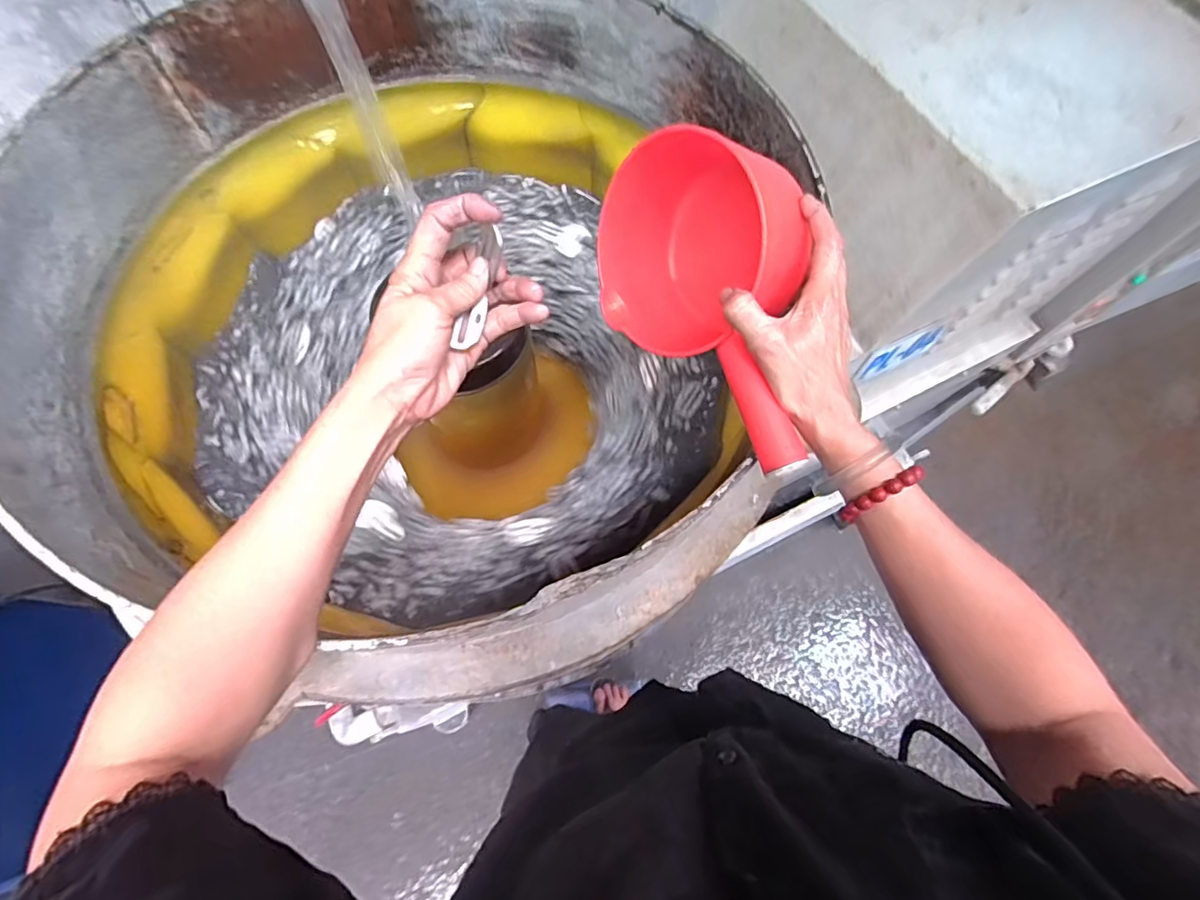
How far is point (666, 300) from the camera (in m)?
0.341
